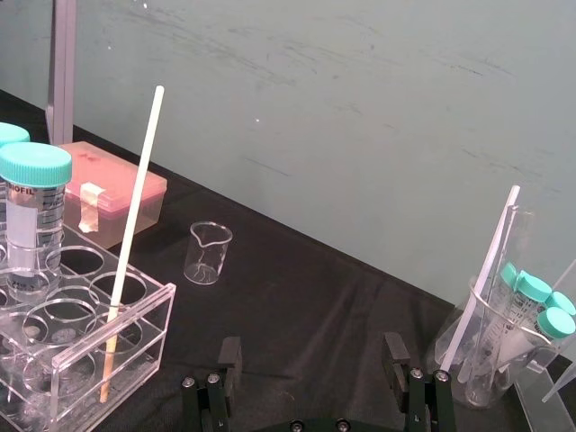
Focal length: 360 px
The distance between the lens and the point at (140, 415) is 218 millimeters.
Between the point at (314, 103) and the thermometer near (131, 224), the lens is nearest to the thermometer near (131, 224).
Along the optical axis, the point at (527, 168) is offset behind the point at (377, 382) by 320 millimeters.
